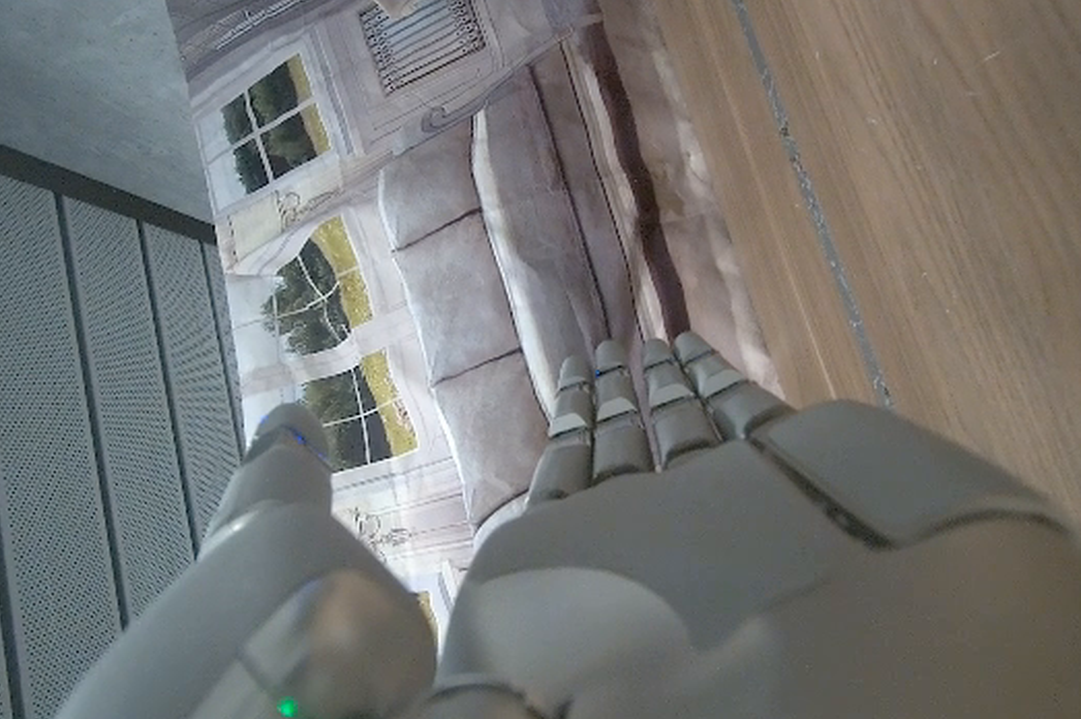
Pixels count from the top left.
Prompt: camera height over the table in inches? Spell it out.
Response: Six inches.

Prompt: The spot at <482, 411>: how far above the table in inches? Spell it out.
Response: Fifteen inches.

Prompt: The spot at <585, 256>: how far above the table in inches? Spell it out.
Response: Eight inches.

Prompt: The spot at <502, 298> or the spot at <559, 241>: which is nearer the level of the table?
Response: The spot at <559, 241>.

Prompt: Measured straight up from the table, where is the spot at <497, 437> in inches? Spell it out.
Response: Fifteen inches.

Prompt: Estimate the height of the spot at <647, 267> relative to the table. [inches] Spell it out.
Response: Five inches.

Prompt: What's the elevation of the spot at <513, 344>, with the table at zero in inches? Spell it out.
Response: Twelve inches.

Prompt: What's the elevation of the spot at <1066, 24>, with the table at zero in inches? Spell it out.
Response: Zero inches.

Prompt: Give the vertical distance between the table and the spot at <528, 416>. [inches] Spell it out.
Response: Thirteen inches.

